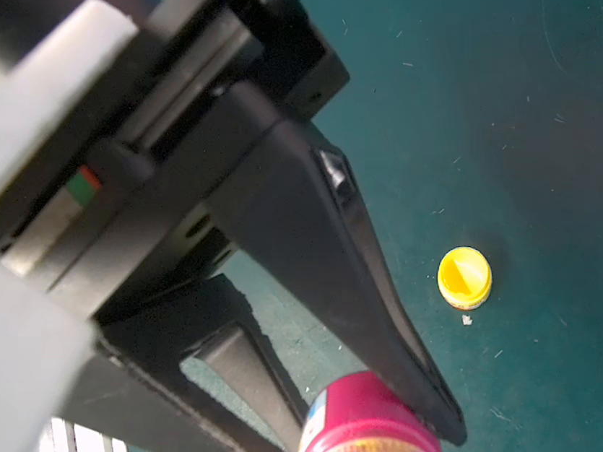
(1) What's the camera's distance to the spot at pixel (256, 188), in cm?
Solution: approx. 9.3 cm
(2) Tell me the distance from the camera to the spot at pixel (331, 202). In cm, please.
Solution: approx. 9.6 cm
(3) What's the depth of the spot at pixel (428, 388) in this frame, in cm?
Solution: approx. 10.6 cm
(4) Work out how far the spot at pixel (598, 372) is from the camera's viewpoint. In cm, please.
Solution: approx. 26.8 cm
(5) what depth is the spot at pixel (507, 47) at
In cm, please.
Solution: approx. 36.1 cm
(6) How far into the scene is the spot at pixel (598, 131), counting from the camera, in cm?
Solution: approx. 31.5 cm
(7) Tell me the distance from the viewpoint to the spot at pixel (113, 253). In cm, please.
Solution: approx. 9.7 cm
